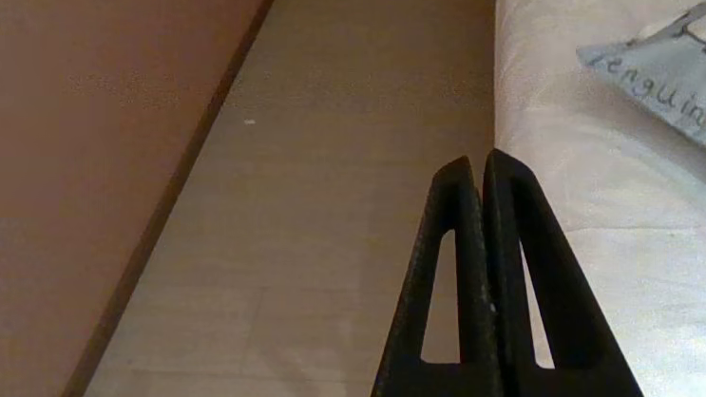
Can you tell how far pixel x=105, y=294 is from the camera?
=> That's 122.4 cm.
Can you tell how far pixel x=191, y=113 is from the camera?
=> That's 154.8 cm.
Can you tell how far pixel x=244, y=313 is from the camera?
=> That's 124.1 cm.
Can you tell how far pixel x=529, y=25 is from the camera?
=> That's 84.2 cm.
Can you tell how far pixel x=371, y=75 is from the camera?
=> That's 175.2 cm.
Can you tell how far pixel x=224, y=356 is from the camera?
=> That's 118.2 cm.
